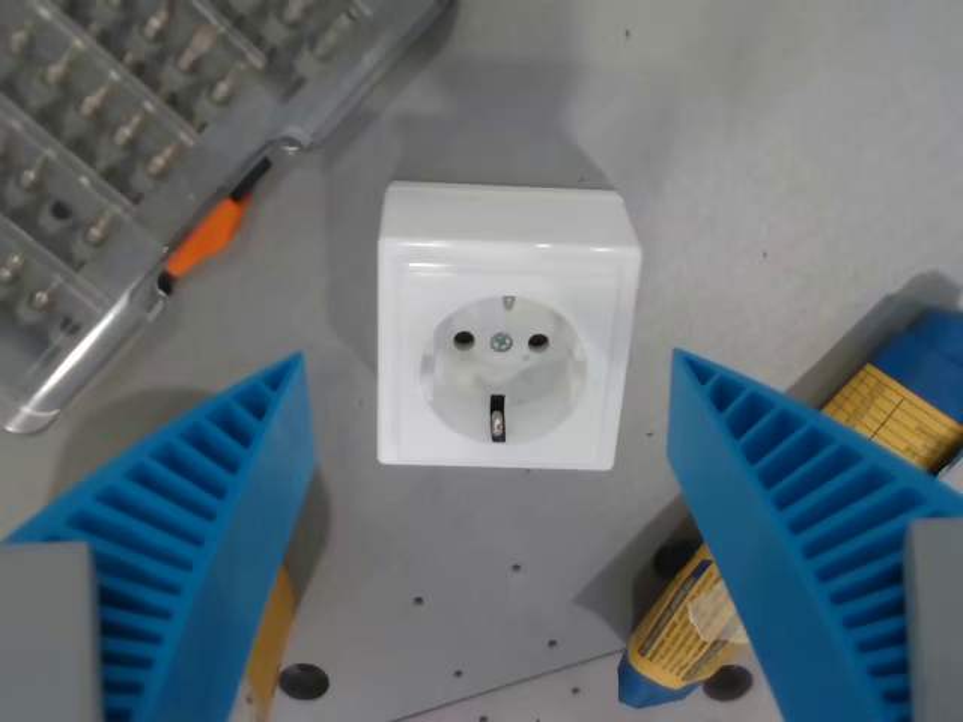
Ignore everything else; how wide is the white socket (inches)? Tell me briefly.
Roughly 2.4 inches.

